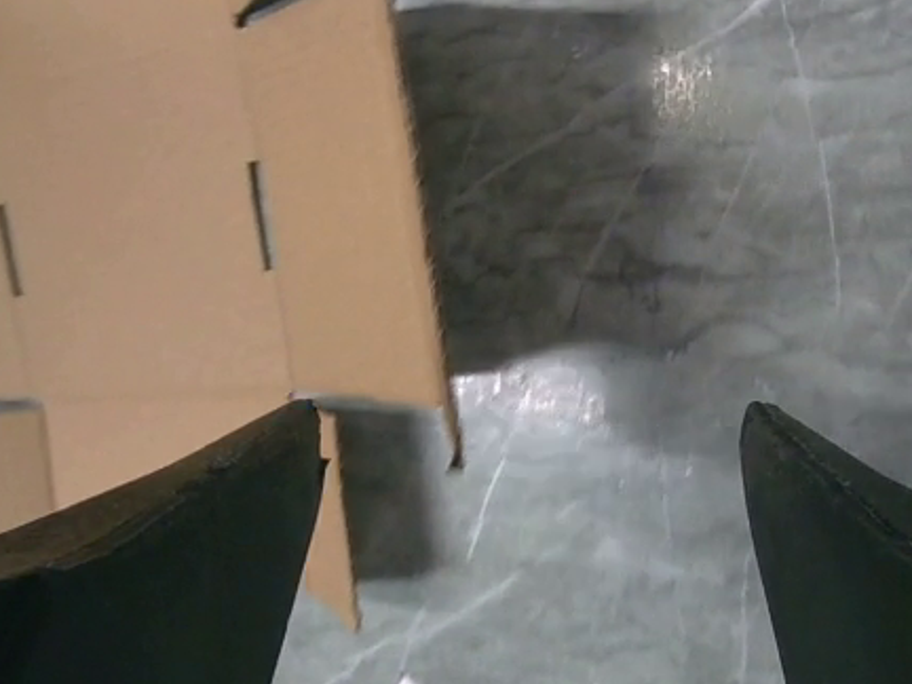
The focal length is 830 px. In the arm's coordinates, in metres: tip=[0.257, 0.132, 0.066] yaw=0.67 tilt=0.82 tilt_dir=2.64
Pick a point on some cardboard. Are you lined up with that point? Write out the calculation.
Cardboard: pixel (155, 235)
Spot straight below the gripper: (626, 369)
Gap right in the picture: about -0.146 m
Gap up in the picture: about 0.030 m
Picture right, in the arm's axes = (cos(yaw), sin(yaw)) = (cos(0.67), sin(0.67)) = (0.784, 0.621)
Picture up, in the arm's axes = (-sin(yaw), cos(yaw)) = (-0.621, 0.784)
Move = gap right * picture right + gap up * picture up = -0.146 * (0.784, 0.621) + 0.030 * (-0.621, 0.784) = (-0.133, -0.067) m
New position = tip + move = (0.257, 0.132) + (-0.133, -0.067) = (0.124, 0.065) m
Distance to move = sqrt((-0.133)^2 + (-0.067)^2) = 0.149 m
Lined up (within 0.02 m)? 0.149 >= 0.02, so no
